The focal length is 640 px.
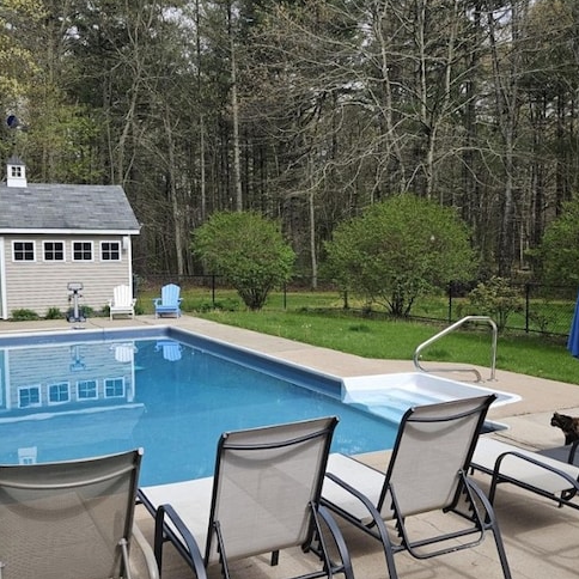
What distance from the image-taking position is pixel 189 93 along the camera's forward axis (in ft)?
80.5

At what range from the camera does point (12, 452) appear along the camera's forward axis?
6.13 m

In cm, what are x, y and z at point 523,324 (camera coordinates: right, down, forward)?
(471, 71, 1297)

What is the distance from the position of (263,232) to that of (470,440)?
1364cm

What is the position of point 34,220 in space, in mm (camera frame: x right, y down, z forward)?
(-6232, -1678, 15309)

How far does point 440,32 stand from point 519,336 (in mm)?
9650

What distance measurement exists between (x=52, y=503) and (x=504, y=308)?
10.6m

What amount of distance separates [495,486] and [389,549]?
4.32 ft

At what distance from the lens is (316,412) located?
24.6 ft

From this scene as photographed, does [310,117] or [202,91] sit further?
[202,91]

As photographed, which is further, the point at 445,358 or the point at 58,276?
the point at 58,276

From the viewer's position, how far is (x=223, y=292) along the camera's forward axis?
74.6ft

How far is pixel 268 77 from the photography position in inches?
783

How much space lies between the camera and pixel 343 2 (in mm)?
19439

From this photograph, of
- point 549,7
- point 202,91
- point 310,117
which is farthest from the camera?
point 202,91

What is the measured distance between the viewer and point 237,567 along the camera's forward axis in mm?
3020

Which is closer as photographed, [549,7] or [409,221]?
[409,221]

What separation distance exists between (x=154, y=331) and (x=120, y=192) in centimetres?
570

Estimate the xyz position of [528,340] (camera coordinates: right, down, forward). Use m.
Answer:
(4.22, 0.90, 11.41)

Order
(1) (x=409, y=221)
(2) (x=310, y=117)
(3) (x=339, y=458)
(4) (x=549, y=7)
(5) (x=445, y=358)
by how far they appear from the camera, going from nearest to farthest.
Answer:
(3) (x=339, y=458) < (5) (x=445, y=358) < (1) (x=409, y=221) < (4) (x=549, y=7) < (2) (x=310, y=117)

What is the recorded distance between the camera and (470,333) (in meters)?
12.5

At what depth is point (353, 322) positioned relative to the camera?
1384cm

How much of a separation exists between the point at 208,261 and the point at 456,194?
10.7 meters
